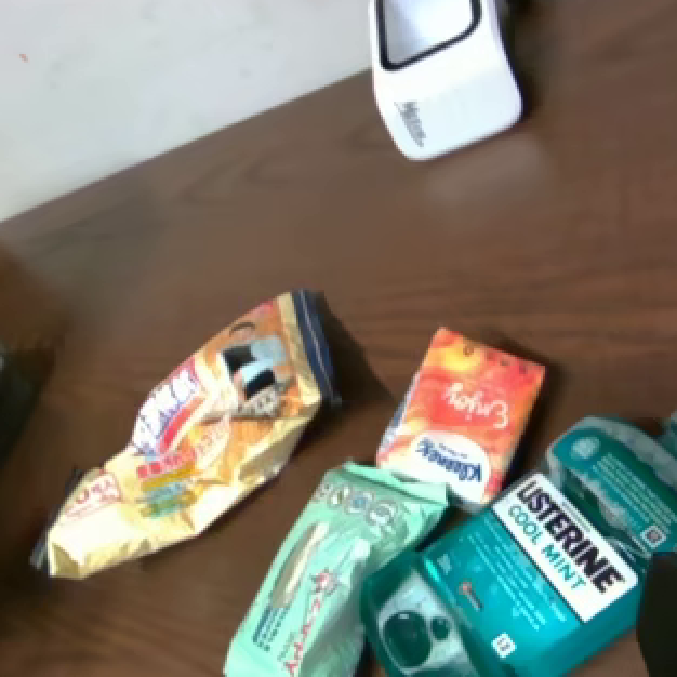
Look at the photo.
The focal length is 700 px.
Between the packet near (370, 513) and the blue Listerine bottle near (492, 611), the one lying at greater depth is the packet.
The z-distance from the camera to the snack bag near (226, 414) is 15.2 inches.
